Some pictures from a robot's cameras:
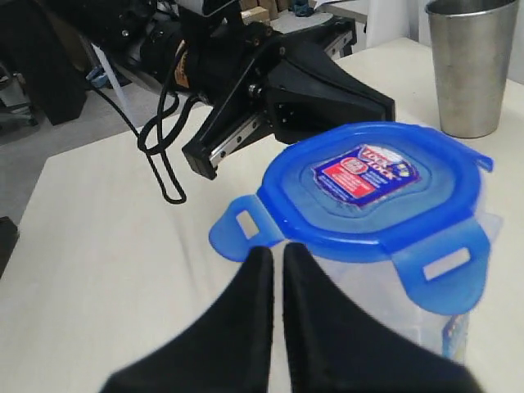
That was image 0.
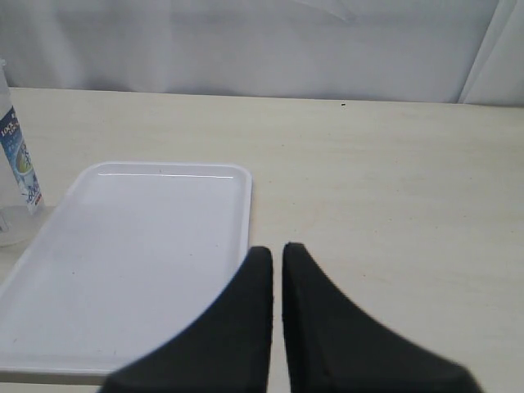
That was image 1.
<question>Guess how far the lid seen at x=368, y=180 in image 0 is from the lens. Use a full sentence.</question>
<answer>Along the camera's viewing axis, the lid seen at x=368, y=180 in image 0 is 6.7 in out.</answer>
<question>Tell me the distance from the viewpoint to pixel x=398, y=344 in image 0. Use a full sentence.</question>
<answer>From the lens, pixel x=398, y=344 in image 0 is about 2.5 in away.</answer>
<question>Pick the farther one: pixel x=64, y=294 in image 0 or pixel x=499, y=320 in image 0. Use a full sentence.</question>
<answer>Comparing pixel x=64, y=294 in image 0 with pixel x=499, y=320 in image 0, the object at greater depth is pixel x=64, y=294 in image 0.</answer>
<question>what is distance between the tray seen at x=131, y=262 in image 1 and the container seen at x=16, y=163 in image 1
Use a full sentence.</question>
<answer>The container seen at x=16, y=163 in image 1 lies at a distance from the tray seen at x=131, y=262 in image 1 of about 5.4 in.</answer>
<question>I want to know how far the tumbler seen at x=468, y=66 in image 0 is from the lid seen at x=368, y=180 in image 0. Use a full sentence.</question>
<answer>The tumbler seen at x=468, y=66 in image 0 and the lid seen at x=368, y=180 in image 0 are 13.2 in apart.</answer>
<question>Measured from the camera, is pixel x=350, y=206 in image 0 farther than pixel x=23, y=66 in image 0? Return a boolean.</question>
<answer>false</answer>
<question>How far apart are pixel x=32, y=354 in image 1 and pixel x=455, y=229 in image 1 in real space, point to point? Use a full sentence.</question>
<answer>distance from pixel x=32, y=354 in image 1 to pixel x=455, y=229 in image 1 is roughly 15.6 in</answer>
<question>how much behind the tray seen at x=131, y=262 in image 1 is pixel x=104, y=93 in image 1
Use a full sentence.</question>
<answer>Relative to the tray seen at x=131, y=262 in image 1, pixel x=104, y=93 in image 1 is further back by 12.9 in.</answer>
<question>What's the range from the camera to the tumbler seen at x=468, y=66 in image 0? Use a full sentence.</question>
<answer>The tumbler seen at x=468, y=66 in image 0 lies at roughly 17.0 in from the camera.</answer>
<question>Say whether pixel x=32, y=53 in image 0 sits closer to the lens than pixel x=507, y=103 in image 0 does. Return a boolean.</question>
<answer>false</answer>
